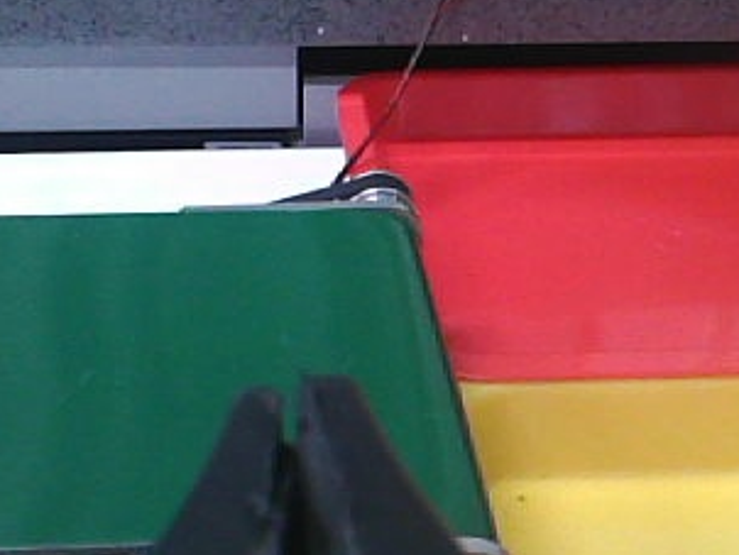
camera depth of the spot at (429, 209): 531 millimeters.
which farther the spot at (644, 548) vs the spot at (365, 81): The spot at (365, 81).
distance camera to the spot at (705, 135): 591 millimeters.
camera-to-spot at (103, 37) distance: 544 millimeters.
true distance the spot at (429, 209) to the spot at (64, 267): 213 millimeters.
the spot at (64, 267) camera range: 355 millimeters.
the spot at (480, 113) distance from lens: 582 millimeters.
